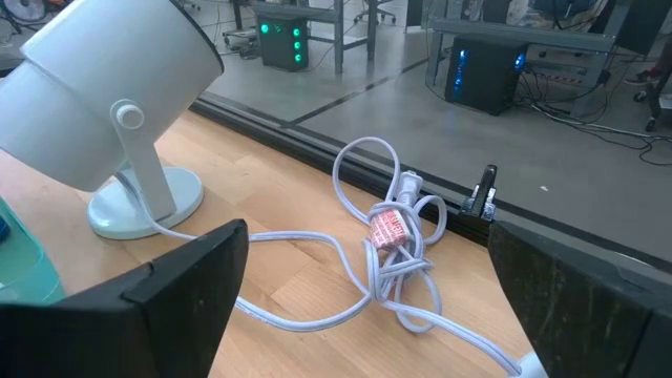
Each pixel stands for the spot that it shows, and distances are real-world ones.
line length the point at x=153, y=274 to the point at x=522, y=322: 0.3 feet
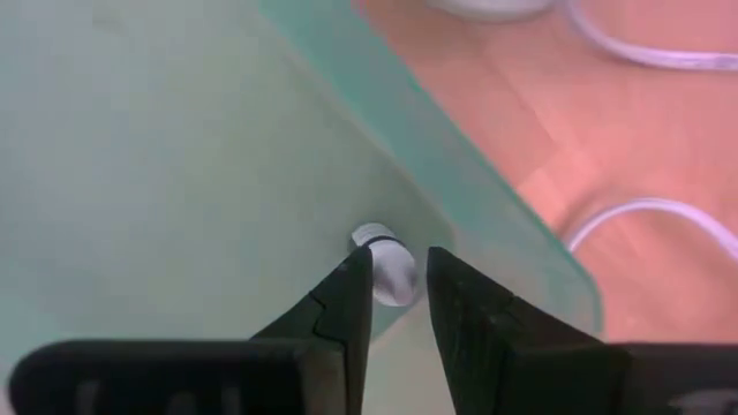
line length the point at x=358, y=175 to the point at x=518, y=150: 0.2 feet
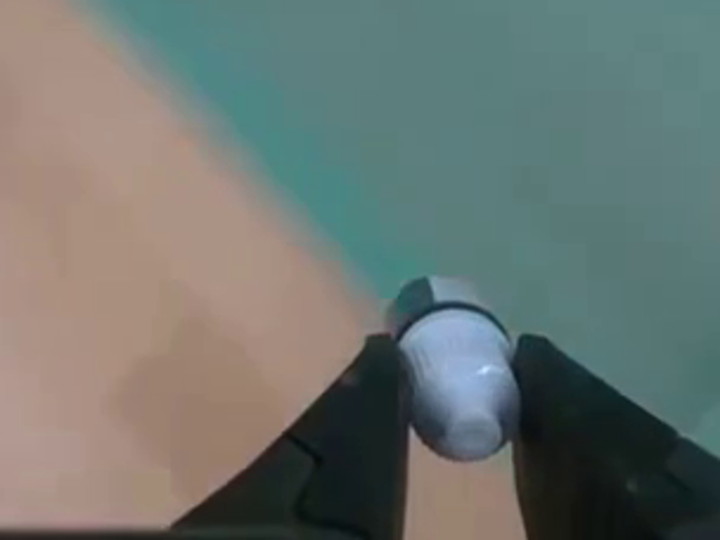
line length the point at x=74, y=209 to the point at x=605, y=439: 0.7 feet
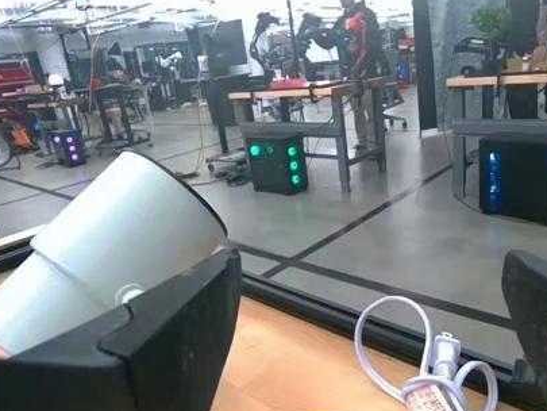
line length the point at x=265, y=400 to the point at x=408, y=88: 13.1 feet
